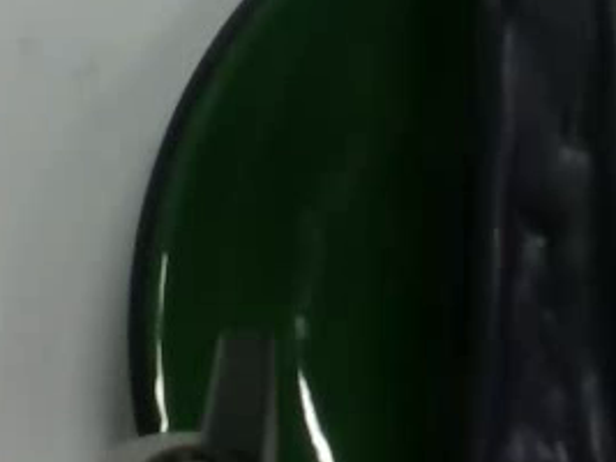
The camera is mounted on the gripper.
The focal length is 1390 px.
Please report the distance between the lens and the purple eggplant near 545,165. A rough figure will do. Roughly 27 cm
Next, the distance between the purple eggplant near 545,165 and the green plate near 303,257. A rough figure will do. Roughly 6 cm
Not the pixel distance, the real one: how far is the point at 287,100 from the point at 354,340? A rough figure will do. Roughly 5 cm
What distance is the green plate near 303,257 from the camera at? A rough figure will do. Roughly 30 cm
